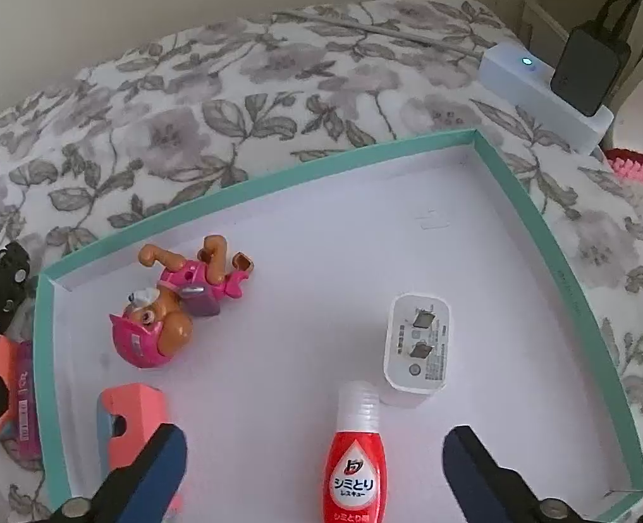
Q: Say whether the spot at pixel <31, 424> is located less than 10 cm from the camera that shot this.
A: No.
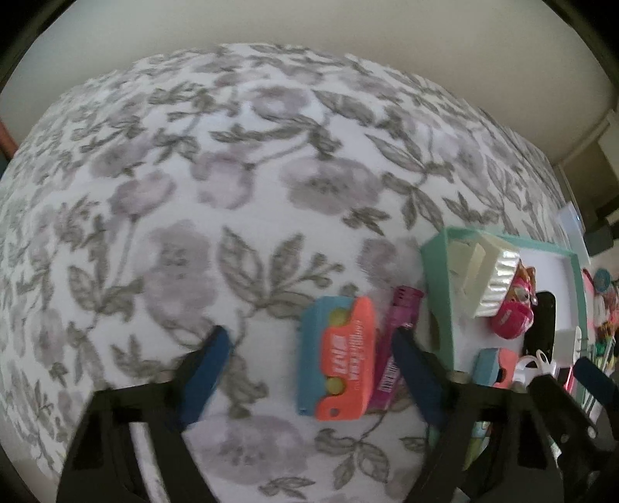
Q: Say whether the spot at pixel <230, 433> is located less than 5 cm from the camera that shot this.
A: No.
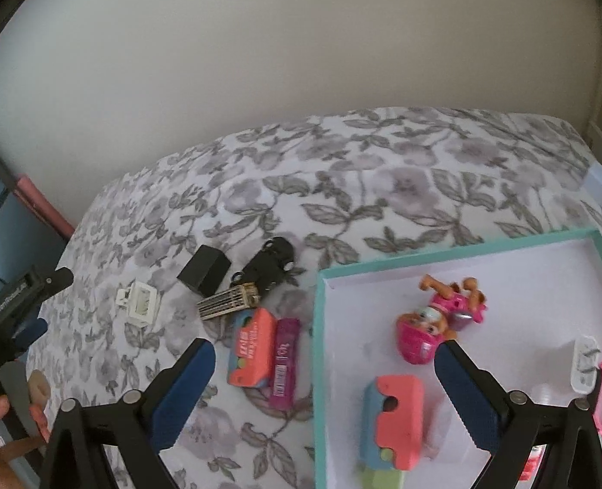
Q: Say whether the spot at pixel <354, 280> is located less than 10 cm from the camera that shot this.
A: No.
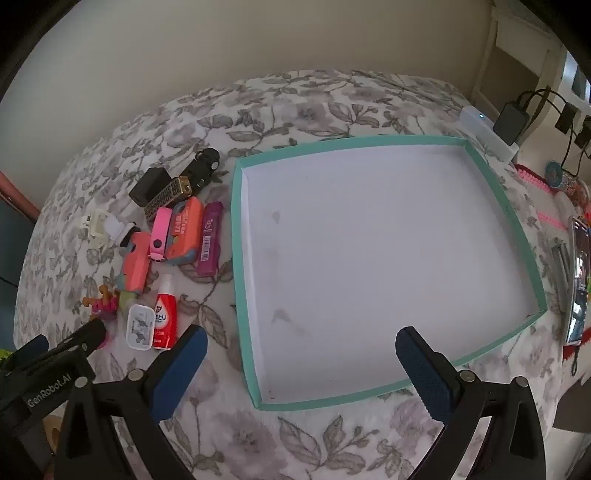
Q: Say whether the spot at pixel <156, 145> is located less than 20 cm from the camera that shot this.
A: No.
